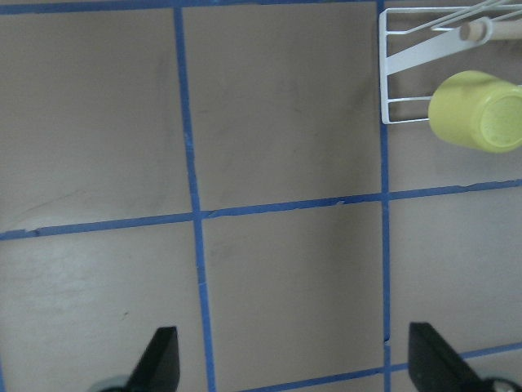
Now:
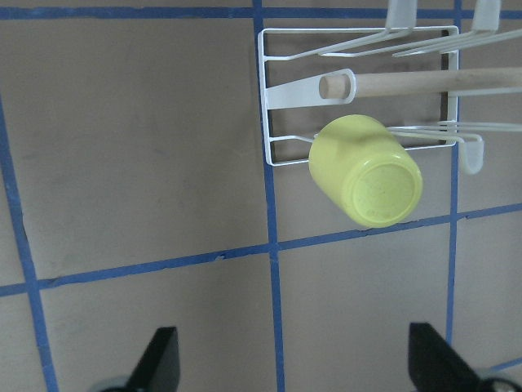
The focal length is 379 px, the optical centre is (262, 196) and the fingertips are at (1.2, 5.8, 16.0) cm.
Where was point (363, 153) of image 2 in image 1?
[488, 89]
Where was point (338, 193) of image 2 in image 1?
[464, 125]
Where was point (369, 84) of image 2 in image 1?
[501, 28]
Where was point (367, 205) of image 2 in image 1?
[492, 132]
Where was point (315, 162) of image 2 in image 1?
[437, 108]
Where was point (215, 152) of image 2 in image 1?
[341, 112]
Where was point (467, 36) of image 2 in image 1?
out of view
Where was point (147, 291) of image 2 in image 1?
[280, 227]
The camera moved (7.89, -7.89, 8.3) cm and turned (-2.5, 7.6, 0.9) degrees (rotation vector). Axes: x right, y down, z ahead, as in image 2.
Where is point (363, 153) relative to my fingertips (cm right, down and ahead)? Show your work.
Same point in image 1: (488, 89)
Lens distortion: small
With the camera's turn undone = (488, 89) rotated by (2.5, -7.6, -0.9) degrees = (425, 76)
Disparity in y = 76 - 153 = -77 px
Pixels from centre = 76 - 196 = -120 px
Depth = (focal length * move down - pixels from centre * move ahead) / disparity = (379 * (-7.89) - (-120) * 8.3) / (-77) = (-2990.31 - (-996)) / (-77) = -1994.31 / (-77) = 25.9 cm
Right of the camera = (x - centre x) * depth / focal length = (363 - 262) * 25.9 / 379 = 6.9 cm
Down from the camera = (y - centre y) * depth / focal length = (153 - 196) * 25.9 / 379 = -2.9 cm
From the fingertips = (right, down, depth) - fingertips = (6.9, -2.9, 25.9) - (1.2, 5.8, 16.0) = (5.7, -8.7, 9.9) cm
Between the fingers? no
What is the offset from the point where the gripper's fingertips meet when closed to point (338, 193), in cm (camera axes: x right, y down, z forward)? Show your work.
Same point in image 1: (464, 125)
Lens distortion: small
With the camera's turn undone = (464, 125) rotated by (2.5, -7.6, -0.9) degrees = (404, 110)
Disparity in y = 110 - 193 = -83 px
Pixels from centre = 110 - 196 = -86 px
Depth = (focal length * move down - pixels from centre * move ahead) / disparity = (379 * (-7.89) - (-86) * 8.3) / (-83) = (-2990.31 - (-713.8)) / (-83) = -2276.51 / (-83) = 27.4 cm
Right of the camera = (x - centre x) * depth / focal length = (338 - 262) * 27.4 / 379 = 5.5 cm
Down from the camera = (y - centre y) * depth / focal length = (193 - 196) * 27.4 / 379 = -0.2 cm
From the fingertips = (right, down, depth) - fingertips = (5.5, -0.2, 27.4) - (1.2, 5.8, 16.0) = (4.3, -6.0, 11.4) cm
Between the fingers? no
